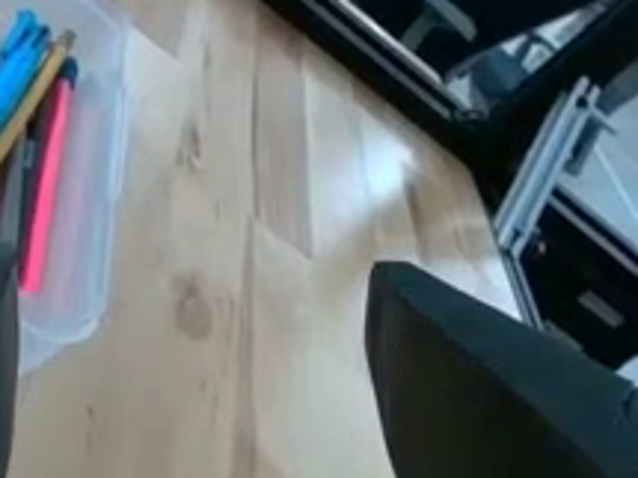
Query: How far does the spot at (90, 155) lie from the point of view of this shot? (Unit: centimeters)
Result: Roughly 36.3 centimeters.
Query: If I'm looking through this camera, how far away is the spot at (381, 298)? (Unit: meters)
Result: Estimated at 0.103 meters.
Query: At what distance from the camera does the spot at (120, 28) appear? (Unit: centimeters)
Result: Somewhere near 42.6 centimeters.
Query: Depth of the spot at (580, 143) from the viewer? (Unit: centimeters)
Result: It's roughly 80.3 centimeters from the lens.
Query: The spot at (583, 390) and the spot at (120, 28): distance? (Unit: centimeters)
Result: Just about 37.9 centimeters.
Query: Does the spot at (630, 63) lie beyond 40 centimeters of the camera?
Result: yes
